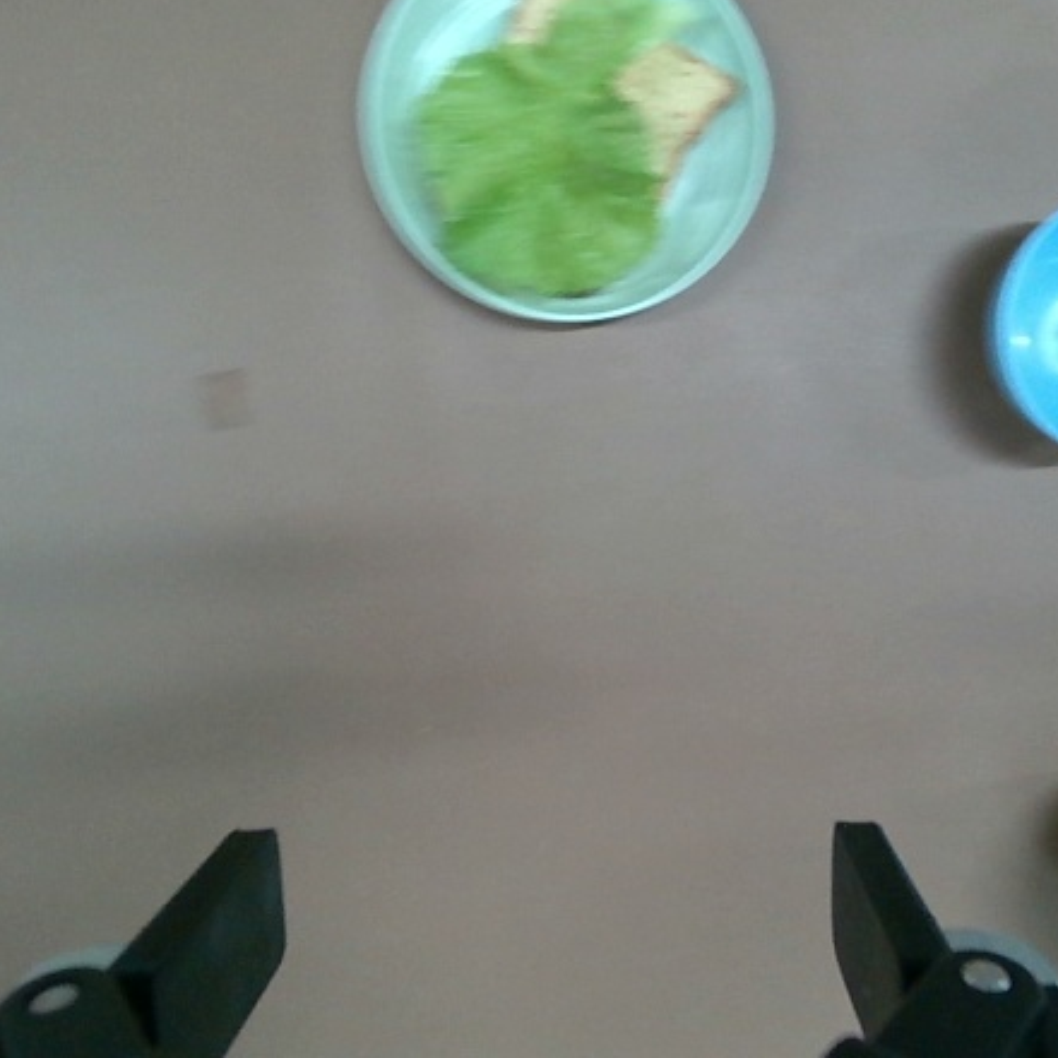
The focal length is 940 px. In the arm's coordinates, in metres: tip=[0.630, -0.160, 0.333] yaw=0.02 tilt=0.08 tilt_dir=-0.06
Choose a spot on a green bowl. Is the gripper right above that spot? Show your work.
Green bowl: pixel (450, 10)
Spot straight below the gripper: (549, 549)
Offset right in the picture ≈ -0.042 m
Offset up in the picture ≈ 0.272 m
Picture right, in the arm's axes = (cos(yaw), sin(yaw)) = (cos(0.02), sin(0.02)) = (1.000, 0.020)
Picture up, in the arm's axes = (-sin(yaw), cos(yaw)) = (-0.020, 1.000)
Move = offset right * picture right + offset up * picture up = -0.042 * (1.000, 0.020) + 0.272 * (-0.020, 1.000) = (-0.047, 0.271) m
Goal = tip + move = (0.630, -0.160) + (-0.047, 0.271) = (0.583, 0.111) m
Length of the move = sqrt((-0.047)^2 + 0.271^2) = 0.275 m
Lined up (within 0.02 m)? 0.275 >= 0.02, so no
